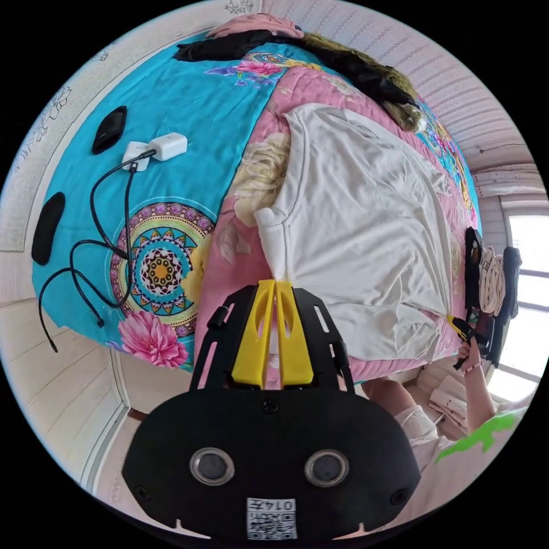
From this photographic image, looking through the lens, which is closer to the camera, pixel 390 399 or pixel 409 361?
pixel 409 361

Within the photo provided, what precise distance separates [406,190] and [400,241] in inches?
6.03

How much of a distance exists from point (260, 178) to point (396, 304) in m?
0.353

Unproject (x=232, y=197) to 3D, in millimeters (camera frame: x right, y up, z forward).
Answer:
(-58, 110, 194)

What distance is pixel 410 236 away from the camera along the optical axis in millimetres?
284

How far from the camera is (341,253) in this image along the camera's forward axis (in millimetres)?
237

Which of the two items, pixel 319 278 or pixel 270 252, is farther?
pixel 319 278

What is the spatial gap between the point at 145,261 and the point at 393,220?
45.0cm

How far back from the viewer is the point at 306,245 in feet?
0.721

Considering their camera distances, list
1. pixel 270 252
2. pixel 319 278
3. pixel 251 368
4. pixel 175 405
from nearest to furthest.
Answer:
pixel 175 405 → pixel 251 368 → pixel 270 252 → pixel 319 278

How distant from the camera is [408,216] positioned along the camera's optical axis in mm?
282

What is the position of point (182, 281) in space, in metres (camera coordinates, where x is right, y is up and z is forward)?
(-0.126, -0.002, 0.195)

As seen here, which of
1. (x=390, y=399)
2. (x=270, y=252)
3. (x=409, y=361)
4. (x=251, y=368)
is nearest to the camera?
(x=251, y=368)

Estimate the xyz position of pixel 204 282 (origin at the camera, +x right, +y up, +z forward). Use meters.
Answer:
(-0.092, -0.003, 0.196)

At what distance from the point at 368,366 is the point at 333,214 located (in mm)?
330

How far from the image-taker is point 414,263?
0.955 ft

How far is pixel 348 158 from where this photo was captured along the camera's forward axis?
24.1 centimetres

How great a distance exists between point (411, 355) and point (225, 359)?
0.544m

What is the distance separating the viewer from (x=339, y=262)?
0.236m

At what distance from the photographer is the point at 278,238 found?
0.193 meters

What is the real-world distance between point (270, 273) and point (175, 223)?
0.151 m

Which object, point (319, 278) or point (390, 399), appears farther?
point (390, 399)

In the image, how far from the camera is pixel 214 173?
198mm
